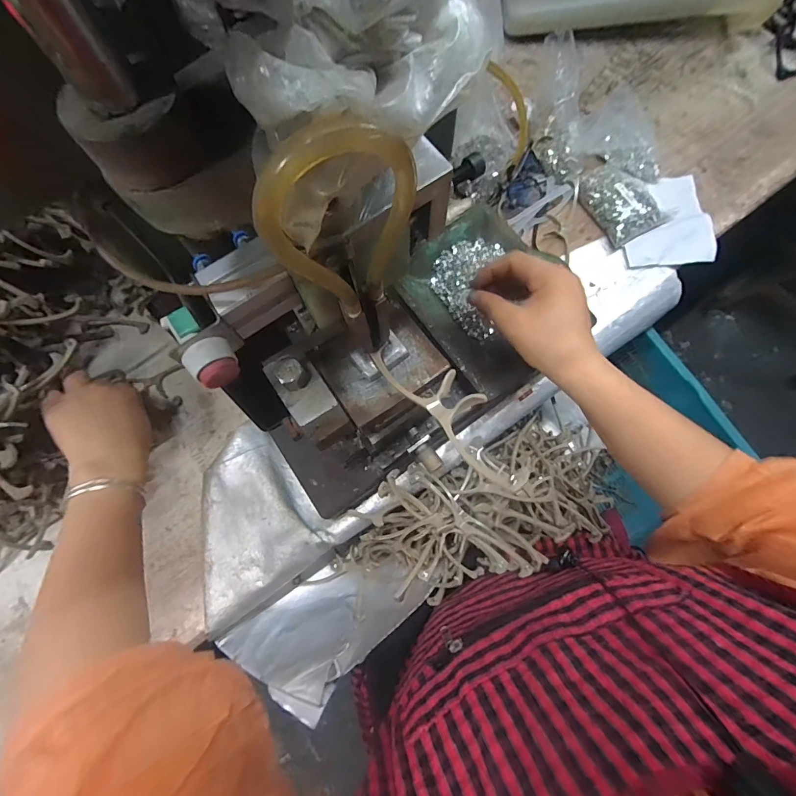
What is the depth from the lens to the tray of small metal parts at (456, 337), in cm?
42.1
